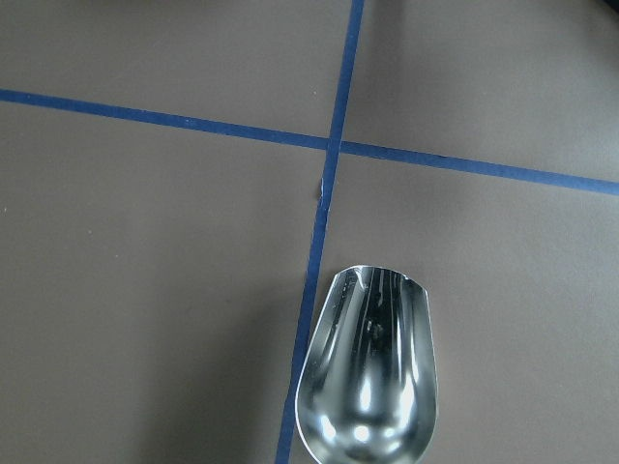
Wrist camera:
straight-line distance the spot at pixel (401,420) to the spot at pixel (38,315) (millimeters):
291
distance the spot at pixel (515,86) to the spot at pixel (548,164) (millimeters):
69
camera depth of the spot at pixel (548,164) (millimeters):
358
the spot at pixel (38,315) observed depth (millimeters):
354
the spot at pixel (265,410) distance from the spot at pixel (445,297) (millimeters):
164
